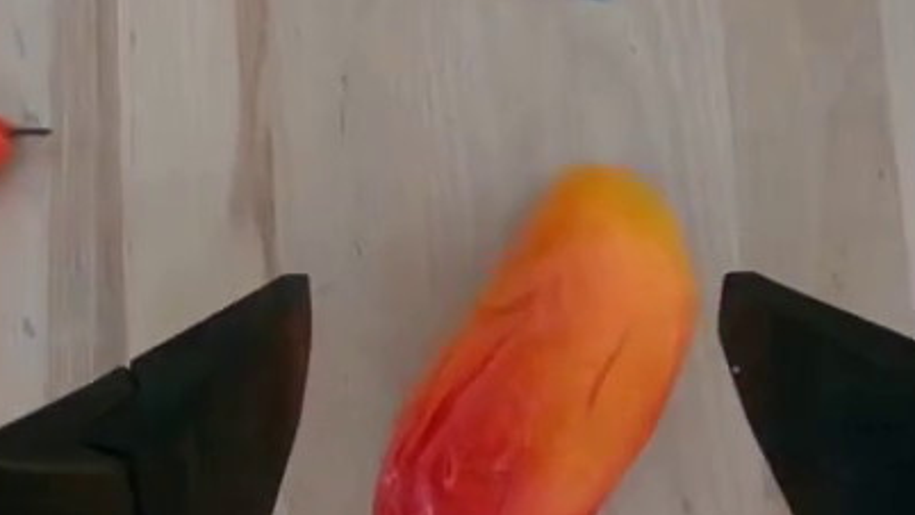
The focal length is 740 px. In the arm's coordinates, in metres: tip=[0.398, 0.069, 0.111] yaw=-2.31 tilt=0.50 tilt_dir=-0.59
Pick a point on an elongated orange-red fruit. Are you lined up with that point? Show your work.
Elongated orange-red fruit: pixel (545, 379)
Going straight down, the gripper lands at: (510, 291)
Error right in the picture ≈ 0.008 m
Error up in the picture ≈ -0.020 m
Picture right, in the arm's axes = (cos(yaw), sin(yaw)) = (cos(-2.31), sin(-2.31)) = (-0.674, -0.739)
Picture up, in the arm's axes = (-sin(yaw), cos(yaw)) = (0.739, -0.674)
Move = error right * picture right + error up * picture up = 0.008 * (-0.674, -0.739) + (-0.020) * (0.739, -0.674) = (-0.020, 0.008) m
New position = tip + move = (0.398, 0.069) + (-0.020, 0.008) = (0.378, 0.077) m
Length of the move = sqrt((-0.020)^2 + 0.008^2) = 0.022 m
Lined up (within 0.02 m)? 0.022 >= 0.02, so no
